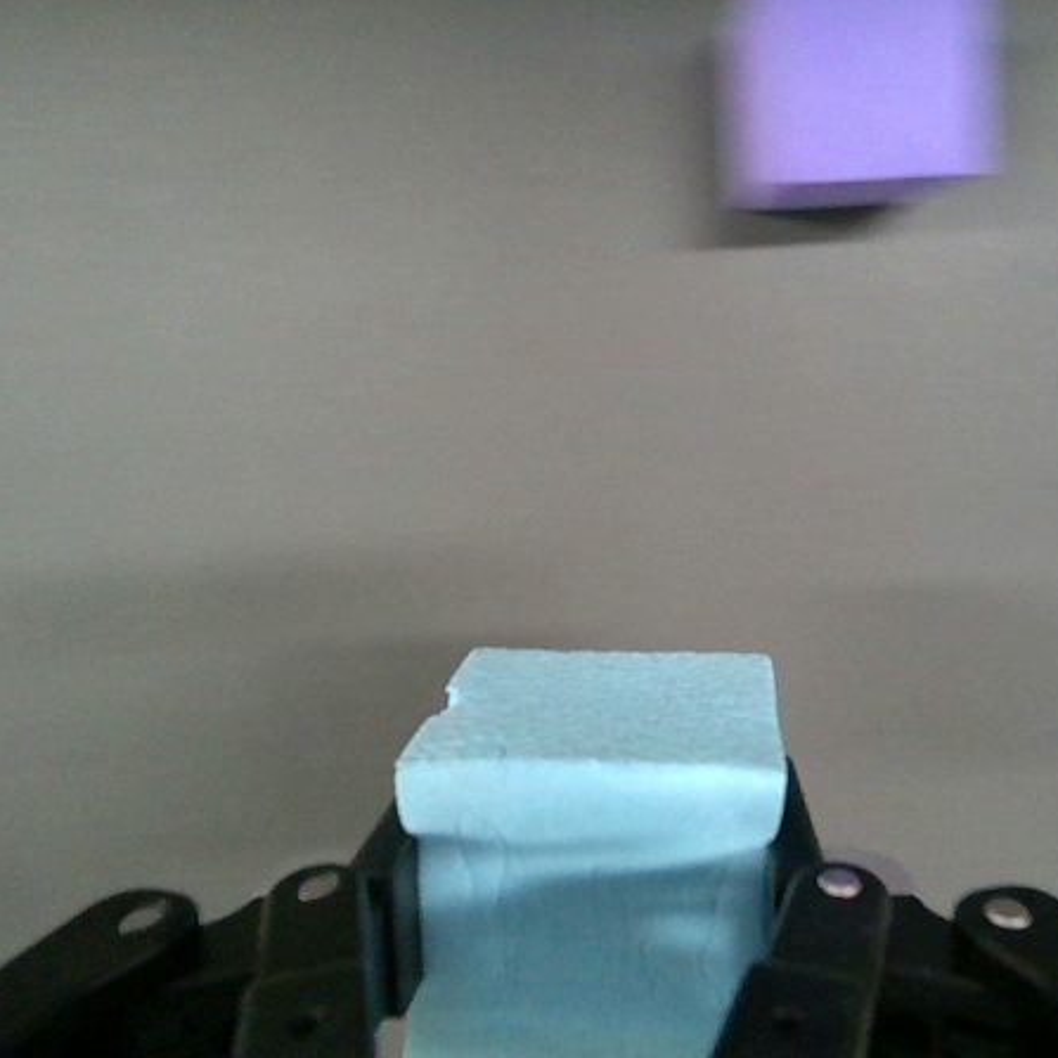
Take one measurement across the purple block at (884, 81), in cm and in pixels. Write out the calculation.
Physical span: about 10.1 cm
Edges: (716, 87), (1003, 77)
Span in pixels = sqrt((1003 - 716)^2 + (87 - 77)^2) = 287 px
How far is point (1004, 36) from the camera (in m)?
0.316
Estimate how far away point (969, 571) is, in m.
0.347
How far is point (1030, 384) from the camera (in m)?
0.336
